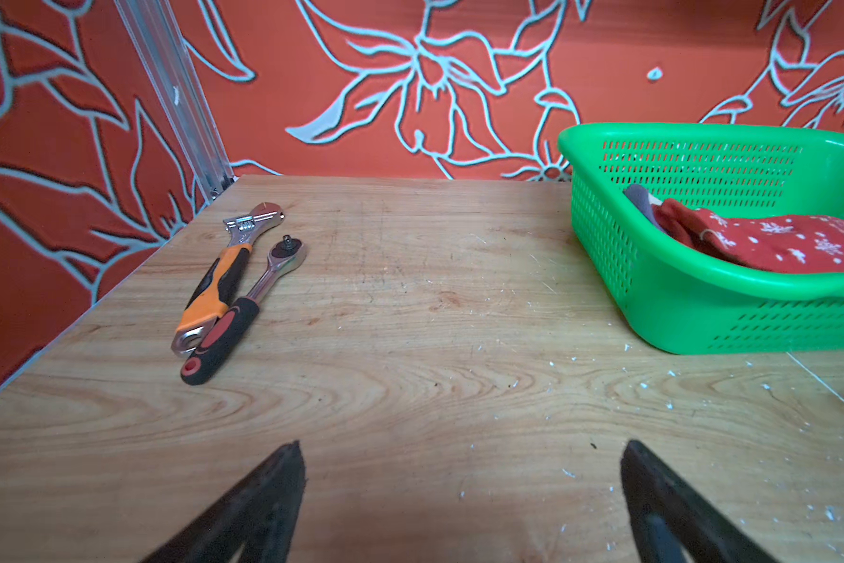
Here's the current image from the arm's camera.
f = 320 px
how much further forward from the jaw tips to the red snowflake sock at <805, 244>
Give it in mm. Return JSON. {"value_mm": 153}
I need to line up with the red snowflake sock at <805, 244>. How far sideways (mm)? Return JSON. Count right as positive. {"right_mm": 252}
